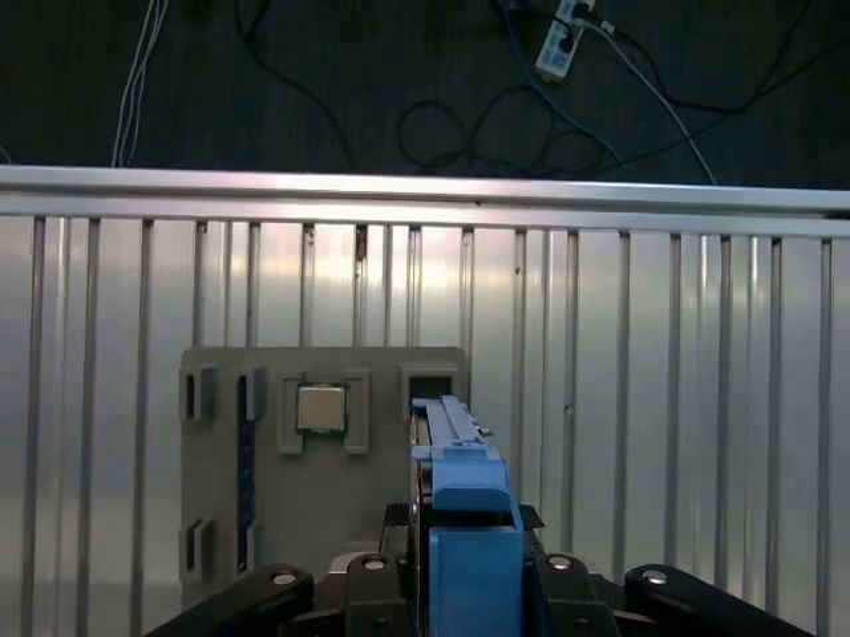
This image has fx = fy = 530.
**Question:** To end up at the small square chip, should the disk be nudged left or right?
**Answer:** Left.

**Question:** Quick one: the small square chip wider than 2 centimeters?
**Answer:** Yes.

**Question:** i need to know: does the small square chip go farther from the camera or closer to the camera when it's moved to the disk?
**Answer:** Closer.

